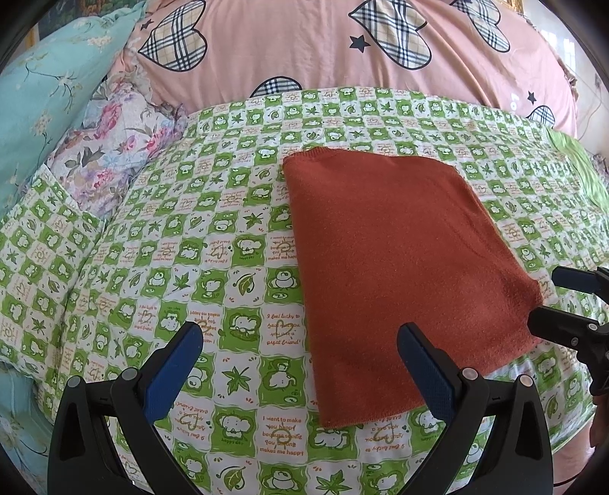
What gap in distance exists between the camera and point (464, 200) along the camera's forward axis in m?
0.227

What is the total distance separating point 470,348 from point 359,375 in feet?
0.311

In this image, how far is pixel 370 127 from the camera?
1.262 feet

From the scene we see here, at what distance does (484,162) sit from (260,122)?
1.505 feet

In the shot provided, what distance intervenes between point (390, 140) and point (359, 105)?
0.438 ft

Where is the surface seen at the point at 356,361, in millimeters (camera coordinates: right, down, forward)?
(41, 75, 153)

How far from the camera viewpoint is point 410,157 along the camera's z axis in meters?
0.285

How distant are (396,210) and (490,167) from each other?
0.295 metres

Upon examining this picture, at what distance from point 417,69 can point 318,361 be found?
1.942 feet

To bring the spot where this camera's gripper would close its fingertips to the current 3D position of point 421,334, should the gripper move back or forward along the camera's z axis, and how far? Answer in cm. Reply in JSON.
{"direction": "back", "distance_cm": 3.7}

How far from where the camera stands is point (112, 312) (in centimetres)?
22.6

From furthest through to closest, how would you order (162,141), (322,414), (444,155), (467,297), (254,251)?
(162,141), (444,155), (254,251), (467,297), (322,414)

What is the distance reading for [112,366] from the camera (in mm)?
188

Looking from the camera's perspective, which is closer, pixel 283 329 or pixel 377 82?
pixel 283 329

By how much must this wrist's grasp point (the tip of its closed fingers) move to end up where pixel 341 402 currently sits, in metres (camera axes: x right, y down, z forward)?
(0.030, 0.069, 0.011)

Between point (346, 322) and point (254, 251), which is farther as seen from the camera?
point (254, 251)

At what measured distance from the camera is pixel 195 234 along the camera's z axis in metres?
0.290

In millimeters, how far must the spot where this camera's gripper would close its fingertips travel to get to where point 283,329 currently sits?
83

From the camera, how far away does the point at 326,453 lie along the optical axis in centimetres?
13.1

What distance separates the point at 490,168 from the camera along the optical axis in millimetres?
307

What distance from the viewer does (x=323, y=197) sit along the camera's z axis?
0.243 metres

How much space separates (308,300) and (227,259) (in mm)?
123

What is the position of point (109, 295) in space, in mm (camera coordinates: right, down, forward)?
(-264, 55, 243)

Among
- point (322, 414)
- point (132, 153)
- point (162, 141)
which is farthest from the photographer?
point (162, 141)

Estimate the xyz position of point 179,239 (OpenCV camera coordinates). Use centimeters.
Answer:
(-16.3, -2.3, 29.0)

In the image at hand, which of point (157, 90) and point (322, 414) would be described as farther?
point (157, 90)

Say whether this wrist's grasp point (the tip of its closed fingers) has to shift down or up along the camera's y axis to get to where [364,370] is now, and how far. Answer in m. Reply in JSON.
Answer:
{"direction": "down", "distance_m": 0.047}
